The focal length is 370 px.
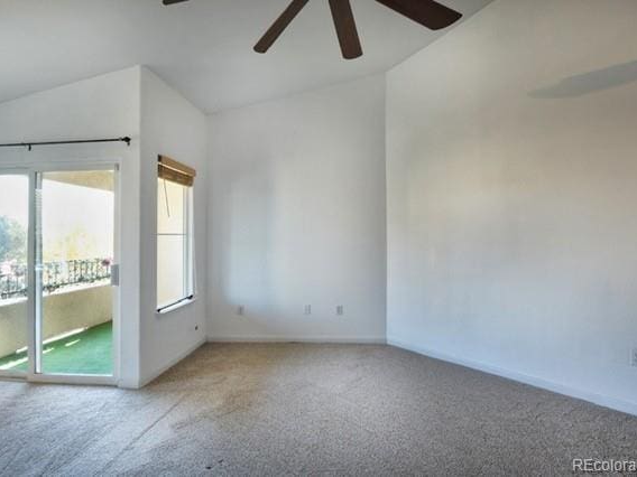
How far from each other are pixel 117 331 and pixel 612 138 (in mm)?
4387

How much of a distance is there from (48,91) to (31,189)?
0.92 m

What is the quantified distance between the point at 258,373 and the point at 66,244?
220 cm

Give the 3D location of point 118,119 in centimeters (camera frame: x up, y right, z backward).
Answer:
(107, -180, -320)

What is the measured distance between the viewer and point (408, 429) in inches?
100

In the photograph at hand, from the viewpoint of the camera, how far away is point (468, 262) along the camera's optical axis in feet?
12.6

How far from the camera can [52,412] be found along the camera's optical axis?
2717mm

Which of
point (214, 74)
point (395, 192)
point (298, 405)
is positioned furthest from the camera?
point (395, 192)

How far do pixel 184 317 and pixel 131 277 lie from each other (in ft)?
3.42

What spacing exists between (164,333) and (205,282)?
1.12 metres

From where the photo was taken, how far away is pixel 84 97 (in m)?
3.21

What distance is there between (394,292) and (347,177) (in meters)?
1.55

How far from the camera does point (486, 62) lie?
3658 mm

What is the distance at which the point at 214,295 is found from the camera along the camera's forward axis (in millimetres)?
4691

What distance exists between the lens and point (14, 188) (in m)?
3.39

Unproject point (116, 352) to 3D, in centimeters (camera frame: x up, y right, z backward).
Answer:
(-102, -181, -319)

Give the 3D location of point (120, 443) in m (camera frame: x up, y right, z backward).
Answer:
(-1.33, -1.28, -2.31)

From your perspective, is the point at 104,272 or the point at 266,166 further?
the point at 266,166

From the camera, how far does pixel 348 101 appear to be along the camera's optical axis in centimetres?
465

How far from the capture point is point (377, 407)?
288 cm

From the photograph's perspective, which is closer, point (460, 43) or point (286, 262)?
point (460, 43)

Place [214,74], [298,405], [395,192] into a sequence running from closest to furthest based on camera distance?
1. [298,405]
2. [214,74]
3. [395,192]

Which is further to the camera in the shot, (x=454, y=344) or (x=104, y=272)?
(x=454, y=344)
